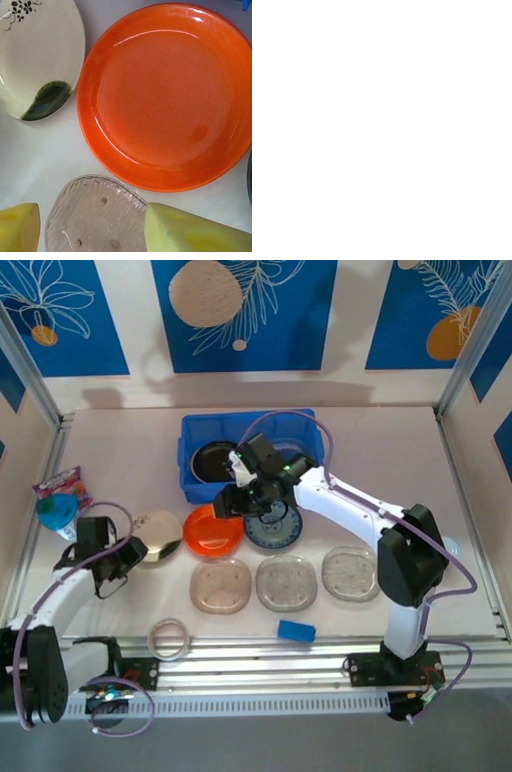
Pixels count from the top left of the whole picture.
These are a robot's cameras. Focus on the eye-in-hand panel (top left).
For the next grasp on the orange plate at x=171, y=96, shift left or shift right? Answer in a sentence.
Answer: For alignment with the orange plate at x=171, y=96, the direction of travel is right.
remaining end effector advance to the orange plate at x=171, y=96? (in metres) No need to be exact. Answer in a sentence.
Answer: Ignoring sideways offset, the orange plate at x=171, y=96 is ahead of the fingertips along the tool axis by 0.13 meters.
